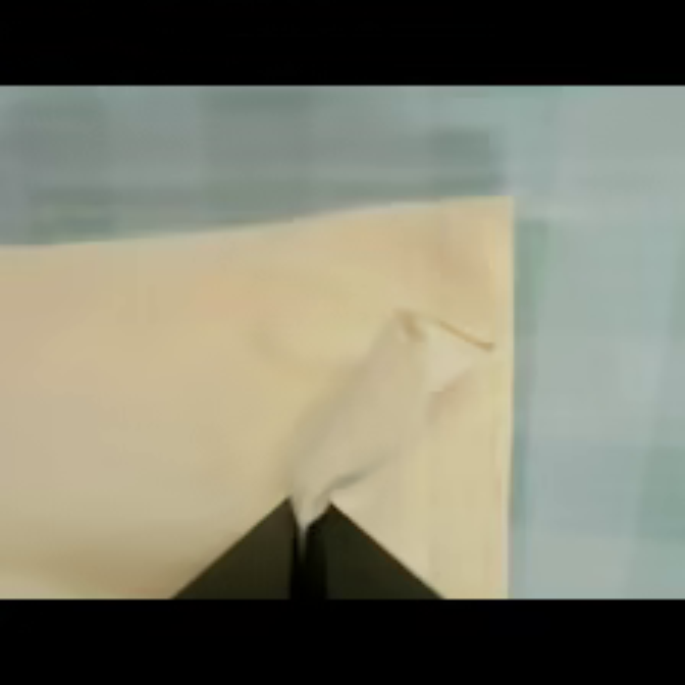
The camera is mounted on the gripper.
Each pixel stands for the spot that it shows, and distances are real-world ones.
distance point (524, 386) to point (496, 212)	6.3 cm
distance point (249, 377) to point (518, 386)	10.1 cm
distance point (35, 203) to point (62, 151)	2.6 cm
